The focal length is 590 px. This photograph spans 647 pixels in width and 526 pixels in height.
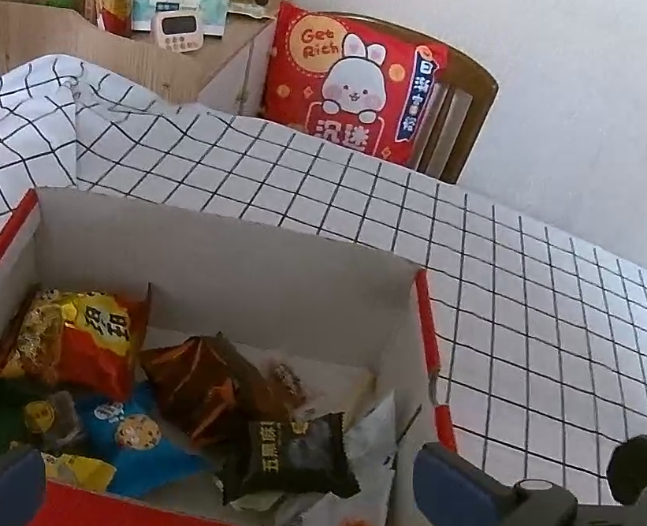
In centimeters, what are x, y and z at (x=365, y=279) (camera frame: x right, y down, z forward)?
(2.9, 1.1, 41.3)

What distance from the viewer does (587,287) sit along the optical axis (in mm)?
648

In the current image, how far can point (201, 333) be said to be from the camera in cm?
43.7

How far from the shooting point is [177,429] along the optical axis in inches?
14.04

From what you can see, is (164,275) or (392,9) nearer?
(164,275)

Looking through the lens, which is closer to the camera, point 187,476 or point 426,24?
point 187,476

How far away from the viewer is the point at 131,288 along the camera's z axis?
16.21 inches

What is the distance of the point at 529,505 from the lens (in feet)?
0.289

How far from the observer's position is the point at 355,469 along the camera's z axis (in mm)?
330

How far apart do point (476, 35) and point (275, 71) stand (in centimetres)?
44.0

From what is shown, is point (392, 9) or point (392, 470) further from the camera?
point (392, 9)

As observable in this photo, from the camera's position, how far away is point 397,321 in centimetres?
43.0

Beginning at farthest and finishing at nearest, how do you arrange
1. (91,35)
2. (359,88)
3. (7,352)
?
(359,88), (91,35), (7,352)

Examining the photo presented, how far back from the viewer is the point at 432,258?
60.4 cm

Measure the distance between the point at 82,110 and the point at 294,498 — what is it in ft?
1.615

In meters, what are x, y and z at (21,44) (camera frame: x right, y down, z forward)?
(-0.404, -0.313, 0.703)

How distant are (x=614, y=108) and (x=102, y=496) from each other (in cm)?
132.1

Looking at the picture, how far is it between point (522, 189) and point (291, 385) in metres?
1.099

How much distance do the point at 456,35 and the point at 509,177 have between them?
0.355 metres

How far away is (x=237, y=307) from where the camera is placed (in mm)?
426

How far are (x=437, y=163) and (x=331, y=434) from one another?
104.7 centimetres

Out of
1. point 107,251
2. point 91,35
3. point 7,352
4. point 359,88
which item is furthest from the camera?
point 359,88

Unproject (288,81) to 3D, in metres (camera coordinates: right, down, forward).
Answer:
(-0.061, -0.361, 1.141)
